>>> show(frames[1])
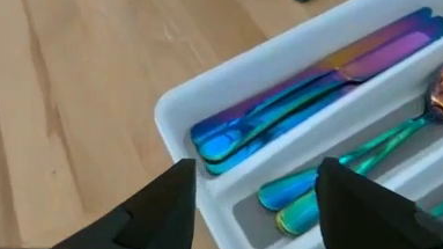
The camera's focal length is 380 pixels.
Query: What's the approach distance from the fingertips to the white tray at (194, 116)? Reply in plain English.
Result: Looking down the gripper's axis, the fingertips are behind the white tray at (194, 116) by 0.15 m.
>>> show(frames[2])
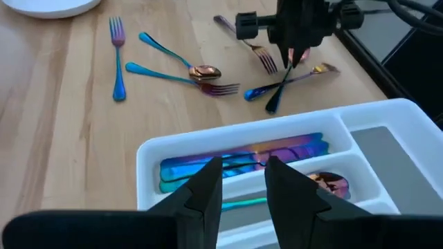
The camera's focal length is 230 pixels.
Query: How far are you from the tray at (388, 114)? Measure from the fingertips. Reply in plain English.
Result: The Euclidean distance from the gripper fingertips to the tray at (388, 114) is 0.33 m.
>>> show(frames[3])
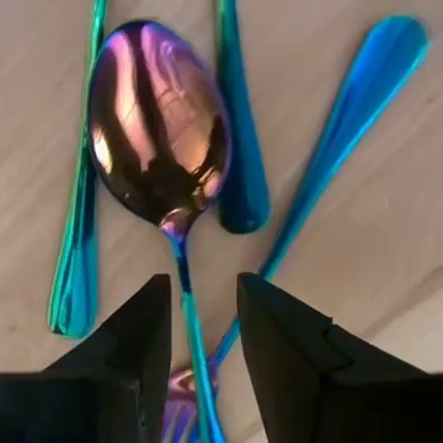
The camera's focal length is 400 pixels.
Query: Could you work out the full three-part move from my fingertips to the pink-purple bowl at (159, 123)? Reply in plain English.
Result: The TCP reaches the pink-purple bowl at (159, 123) after a tool-frame translation of 0.01 m left, 0.04 m up and 0.02 m forward.
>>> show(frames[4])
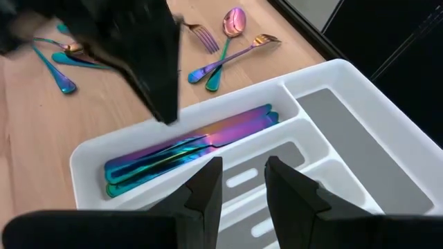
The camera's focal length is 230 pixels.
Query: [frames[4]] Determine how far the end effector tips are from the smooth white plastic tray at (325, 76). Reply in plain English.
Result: The smooth white plastic tray at (325, 76) is located 0.30 m from the end effector's fingertips.
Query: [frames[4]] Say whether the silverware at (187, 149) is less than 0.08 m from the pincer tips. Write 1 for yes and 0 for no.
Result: 0
